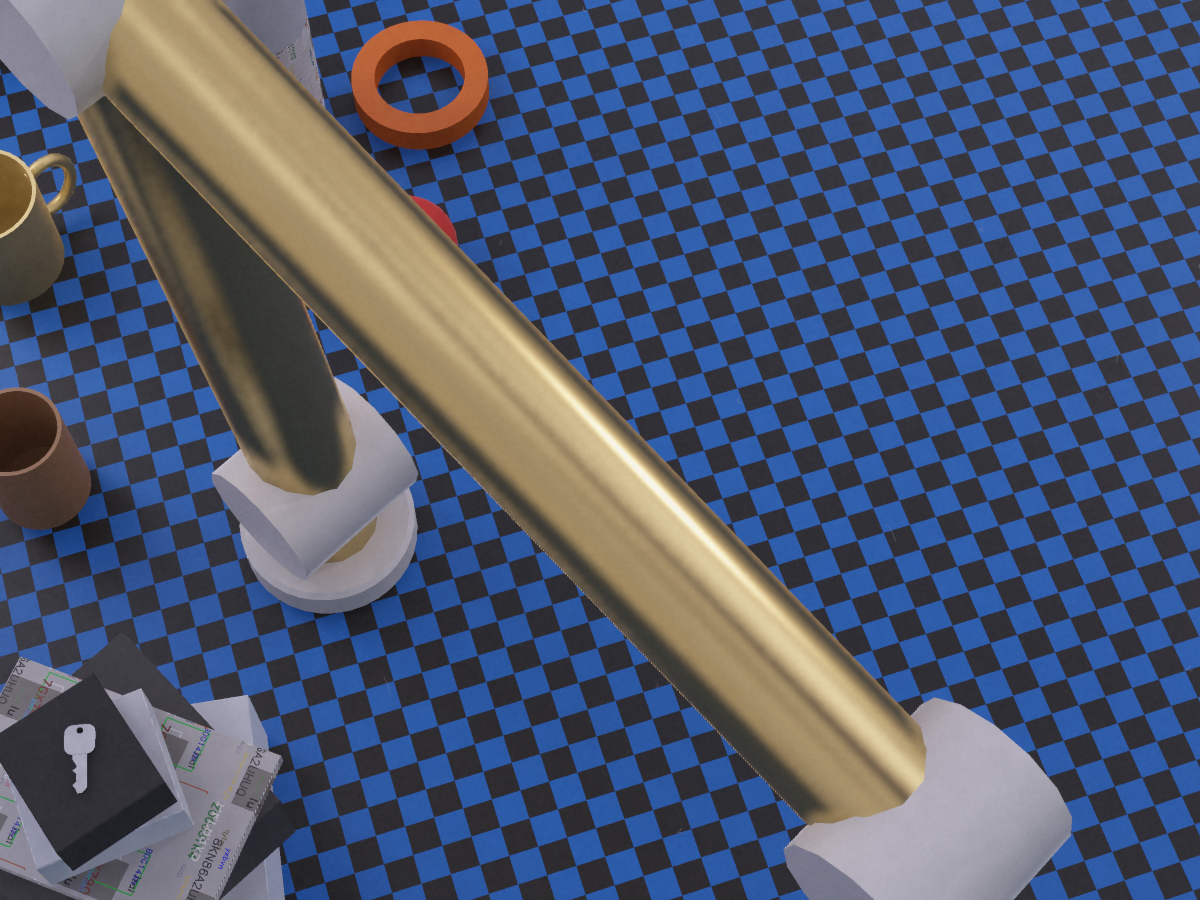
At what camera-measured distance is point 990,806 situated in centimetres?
99.1

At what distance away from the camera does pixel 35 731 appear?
1201mm

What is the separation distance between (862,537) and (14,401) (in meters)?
0.644

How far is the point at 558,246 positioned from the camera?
5.431 feet

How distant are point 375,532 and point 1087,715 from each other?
542 mm

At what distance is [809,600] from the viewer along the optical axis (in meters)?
1.524

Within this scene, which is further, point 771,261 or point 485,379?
point 771,261

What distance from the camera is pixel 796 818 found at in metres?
1.452

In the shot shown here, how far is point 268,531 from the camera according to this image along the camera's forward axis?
1.417 meters

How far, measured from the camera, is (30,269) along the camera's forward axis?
1.599 meters

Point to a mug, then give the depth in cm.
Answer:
(35, 233), 157.6 cm

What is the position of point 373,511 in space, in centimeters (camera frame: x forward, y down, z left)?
(143.7, 4.4, 16.1)

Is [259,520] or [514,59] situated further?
[514,59]

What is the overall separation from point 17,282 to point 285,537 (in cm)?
37.6

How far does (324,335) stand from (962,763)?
0.776 meters

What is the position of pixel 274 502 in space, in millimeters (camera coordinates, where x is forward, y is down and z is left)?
(1389, 36, 223)

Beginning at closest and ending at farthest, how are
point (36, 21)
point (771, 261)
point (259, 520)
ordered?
point (36, 21)
point (259, 520)
point (771, 261)

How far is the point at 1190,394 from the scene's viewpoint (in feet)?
5.253
